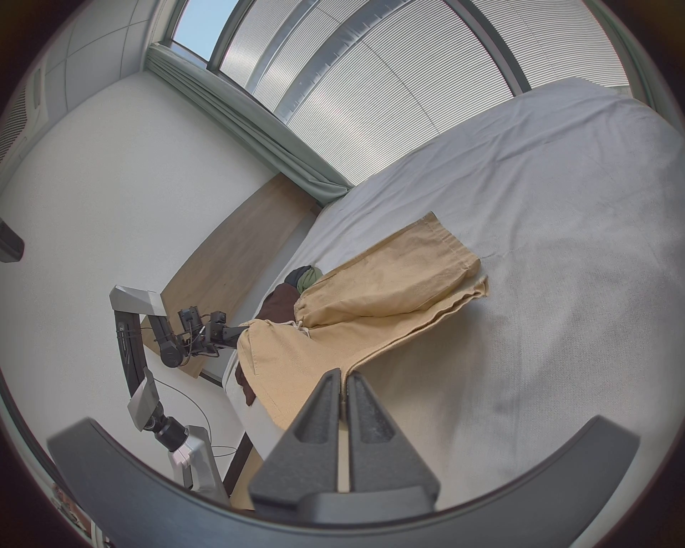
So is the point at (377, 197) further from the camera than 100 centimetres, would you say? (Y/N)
N

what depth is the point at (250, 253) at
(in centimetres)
107.5 centimetres

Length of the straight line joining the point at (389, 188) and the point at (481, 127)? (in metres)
0.479 metres

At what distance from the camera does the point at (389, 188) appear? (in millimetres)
741 millimetres

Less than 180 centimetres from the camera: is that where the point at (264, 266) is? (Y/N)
Y

